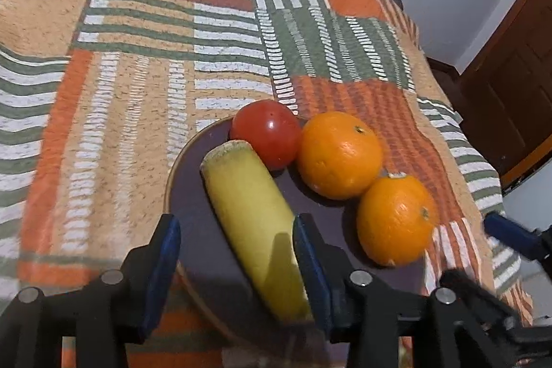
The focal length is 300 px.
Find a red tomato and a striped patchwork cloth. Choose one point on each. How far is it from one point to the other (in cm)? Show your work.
Red tomato: at (265, 124), depth ≈ 18.9 cm
Striped patchwork cloth: at (22, 165), depth ≈ 15.9 cm
Gap in the image plane ≈ 16.4 cm
Depth gap = 18.9 - 15.9 = 3.0 cm
Distance = √(gap in the image plane² + depth gap²) = √(16.4² + 3.0²) = 16.7 cm
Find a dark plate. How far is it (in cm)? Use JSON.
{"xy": [217, 282], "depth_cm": 14.0}
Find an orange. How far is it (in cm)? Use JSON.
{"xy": [339, 158], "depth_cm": 18.5}
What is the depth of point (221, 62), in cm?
28.2
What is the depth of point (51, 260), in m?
0.132
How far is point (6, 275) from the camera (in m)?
0.117
